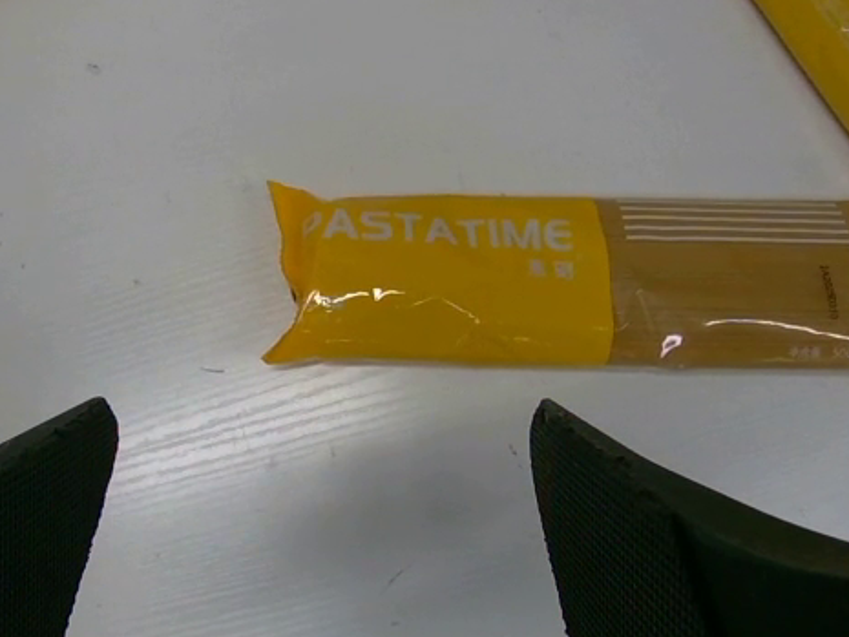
Q: The long yellow pack near (459, 280) — depth, in mm?
A: 315 millimetres
Q: Lateral offset, tool tip to the long yellow pack near (459, 280), in mm?
A: 54 millimetres right
